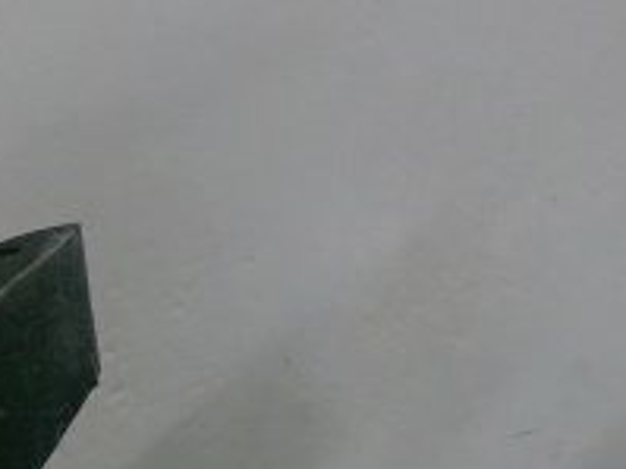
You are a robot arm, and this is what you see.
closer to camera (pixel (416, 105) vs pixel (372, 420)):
pixel (372, 420)
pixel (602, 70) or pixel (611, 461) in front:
pixel (611, 461)
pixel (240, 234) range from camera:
16.2cm
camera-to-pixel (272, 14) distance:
19.6cm
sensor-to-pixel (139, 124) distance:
17.4cm
